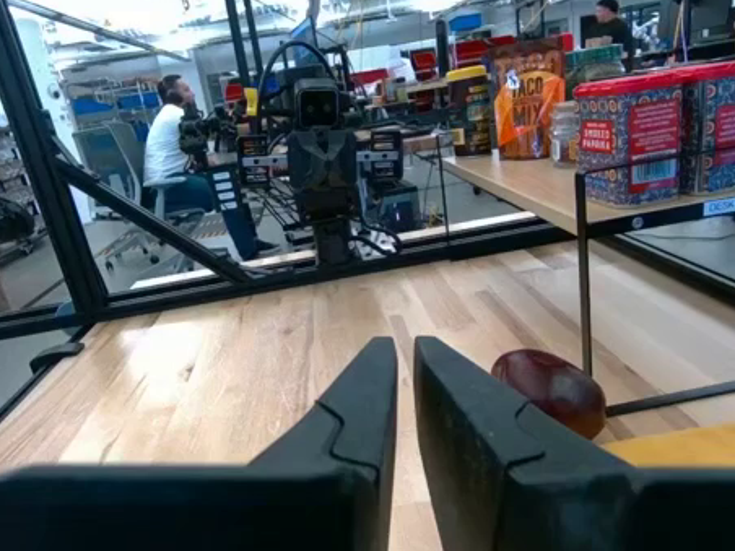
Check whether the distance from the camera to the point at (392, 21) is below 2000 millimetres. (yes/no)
no
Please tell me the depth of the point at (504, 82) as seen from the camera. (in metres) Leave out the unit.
0.650
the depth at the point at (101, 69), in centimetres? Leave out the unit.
366.6
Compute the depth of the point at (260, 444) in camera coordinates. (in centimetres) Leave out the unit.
39.7
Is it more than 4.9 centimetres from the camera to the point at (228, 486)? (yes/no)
no
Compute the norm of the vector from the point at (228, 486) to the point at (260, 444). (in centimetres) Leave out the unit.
38.6
